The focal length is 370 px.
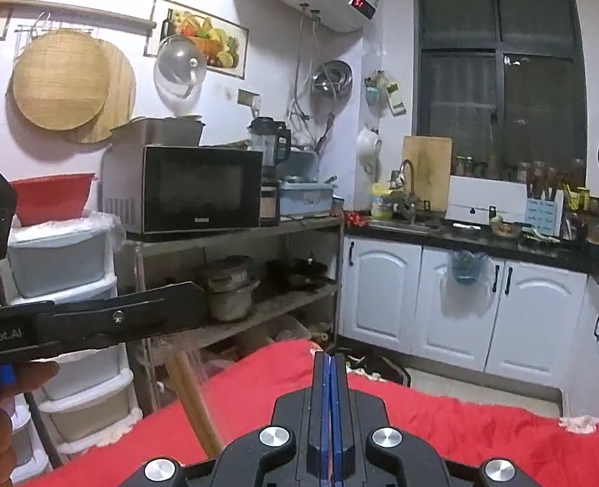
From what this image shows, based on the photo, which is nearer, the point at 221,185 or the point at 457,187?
the point at 221,185

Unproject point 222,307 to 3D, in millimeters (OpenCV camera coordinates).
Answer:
(-290, 235, 1332)

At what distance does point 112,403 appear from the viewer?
0.97 m

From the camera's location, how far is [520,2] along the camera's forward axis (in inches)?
68.33

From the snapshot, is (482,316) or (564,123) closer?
(482,316)

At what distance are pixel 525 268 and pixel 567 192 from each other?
0.69 m

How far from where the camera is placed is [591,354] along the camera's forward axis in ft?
3.13

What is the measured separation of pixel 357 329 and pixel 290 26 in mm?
1791

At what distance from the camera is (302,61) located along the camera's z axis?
1.99 metres

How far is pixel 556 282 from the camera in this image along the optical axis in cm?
132.0

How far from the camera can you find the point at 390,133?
2.28 meters

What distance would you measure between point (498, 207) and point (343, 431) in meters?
2.21

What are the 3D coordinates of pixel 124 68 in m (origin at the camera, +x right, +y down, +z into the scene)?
(-0.672, -0.672, 1.152)

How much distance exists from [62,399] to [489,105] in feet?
8.73

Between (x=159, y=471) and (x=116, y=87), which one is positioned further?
(x=116, y=87)

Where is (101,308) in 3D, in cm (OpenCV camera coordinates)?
(-7.5, 2.3, 12.1)

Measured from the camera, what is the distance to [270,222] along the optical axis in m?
1.47

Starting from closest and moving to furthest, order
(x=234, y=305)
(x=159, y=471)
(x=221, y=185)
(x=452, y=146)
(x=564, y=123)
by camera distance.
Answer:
(x=159, y=471) < (x=221, y=185) < (x=234, y=305) < (x=564, y=123) < (x=452, y=146)

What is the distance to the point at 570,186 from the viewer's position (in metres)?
1.66

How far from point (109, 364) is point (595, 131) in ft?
8.47

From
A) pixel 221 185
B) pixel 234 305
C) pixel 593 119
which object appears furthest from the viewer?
pixel 593 119

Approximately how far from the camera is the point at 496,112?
6.547 ft

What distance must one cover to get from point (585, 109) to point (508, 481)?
2.44 m
